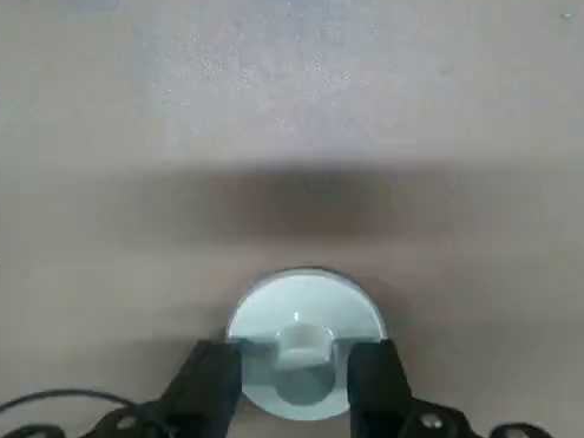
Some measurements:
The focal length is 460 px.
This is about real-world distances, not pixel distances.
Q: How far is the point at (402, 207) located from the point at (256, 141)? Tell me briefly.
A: Roughly 60 mm.
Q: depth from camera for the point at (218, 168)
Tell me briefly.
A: The camera is 171 mm from the point at (218, 168).
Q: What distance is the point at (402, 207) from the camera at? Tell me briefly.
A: Maybe 169 mm.
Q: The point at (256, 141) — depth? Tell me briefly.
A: 168 mm, roughly.
